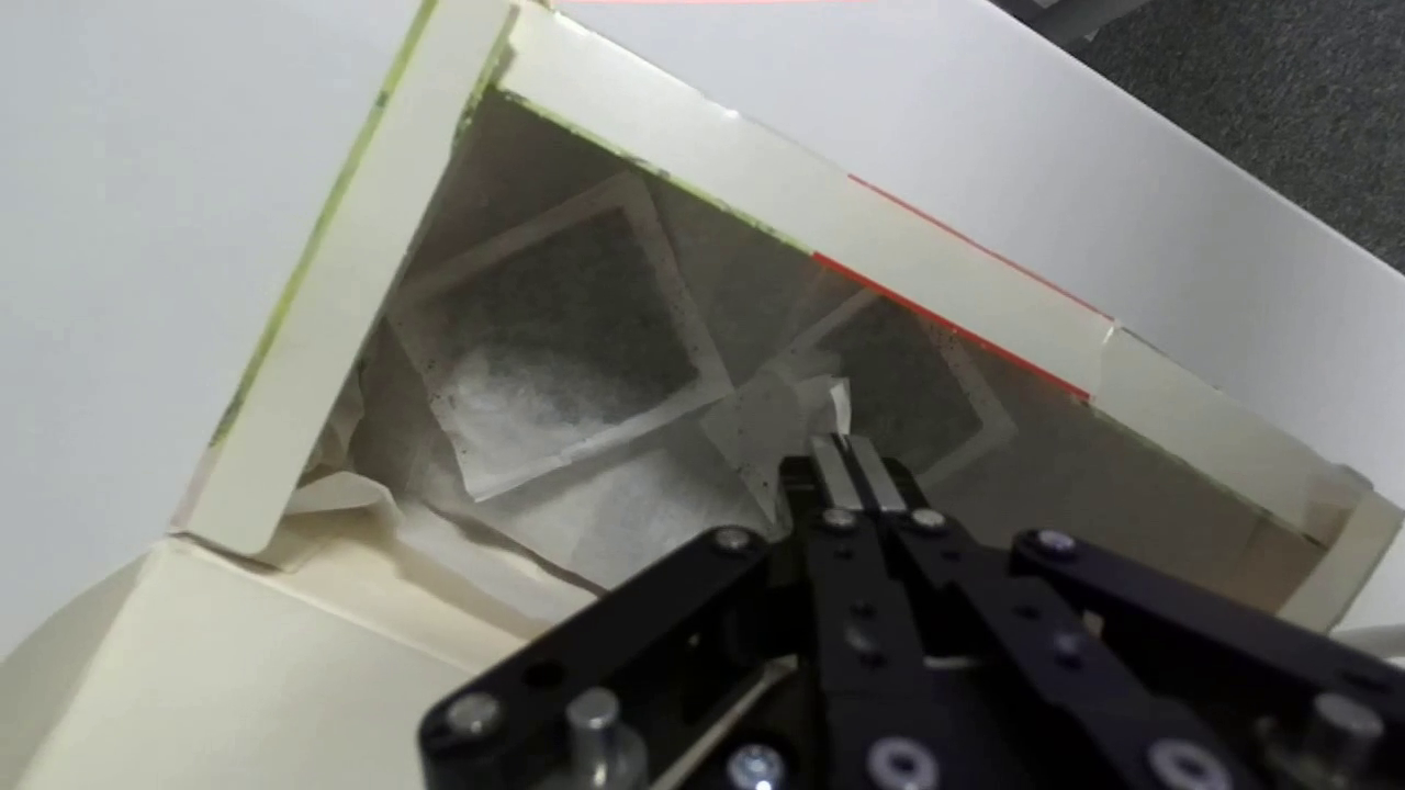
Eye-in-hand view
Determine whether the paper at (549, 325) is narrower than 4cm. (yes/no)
No.
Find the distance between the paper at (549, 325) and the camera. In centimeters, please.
21.8cm.
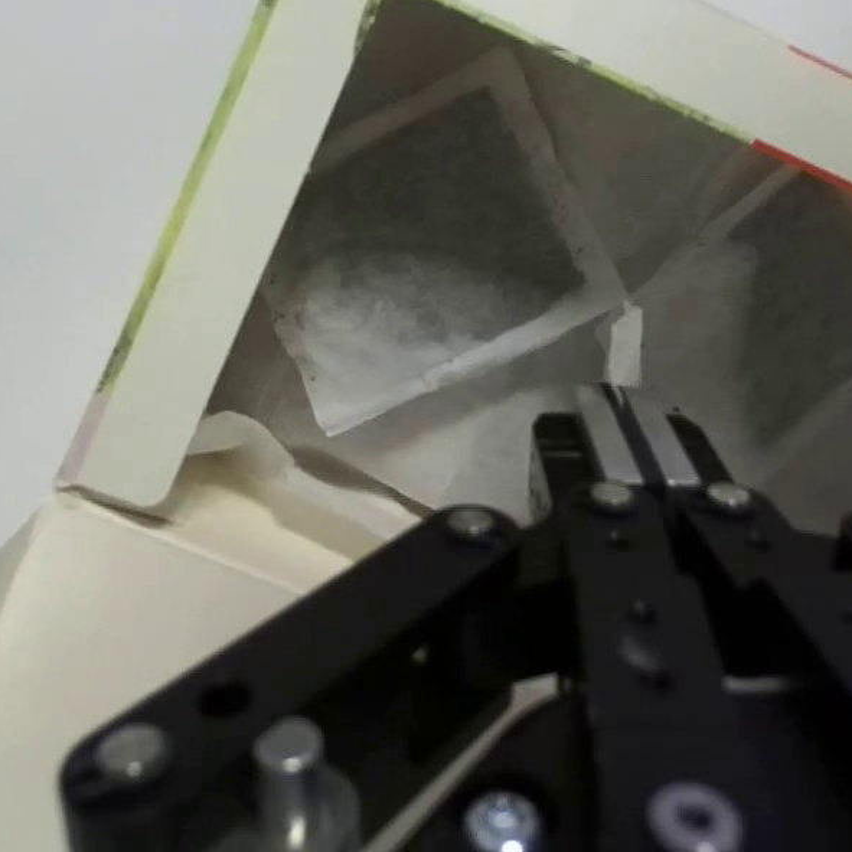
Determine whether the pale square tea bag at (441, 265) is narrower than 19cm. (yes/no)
Yes.
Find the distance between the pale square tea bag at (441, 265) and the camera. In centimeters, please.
24.8cm.
